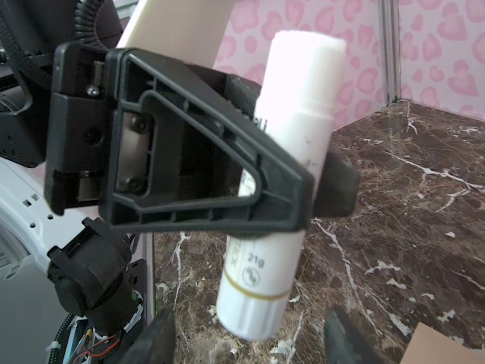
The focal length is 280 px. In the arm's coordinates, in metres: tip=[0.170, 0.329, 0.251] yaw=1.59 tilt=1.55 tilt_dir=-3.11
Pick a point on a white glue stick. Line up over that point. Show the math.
White glue stick: at (300, 82)
Spot straight below the gripper: (244, 302)
Error right in the image ≈ 0.033 m
Error up in the image ≈ 0.017 m
Image right, in the arm's axes = (cos(yaw), sin(yaw)) = (cos(1.59), sin(1.59)) = (-0.019, 1.000)
Image up, in the arm's axes = (-sin(yaw), cos(yaw)) = (-1.000, -0.019)
Move = error right × image right + error up × image up = 0.033 × (-0.019, 1.000) + 0.017 × (-1.000, -0.019) = (-0.018, 0.033) m
Goal = tip + move = (0.170, 0.329) + (-0.018, 0.033) = (0.152, 0.362) m
Length of the move = √((-0.018)² + 0.033²) = 0.038 m
Lined up to begin with (within 0.02 m)? 0.038 ≥ 0.02, so no
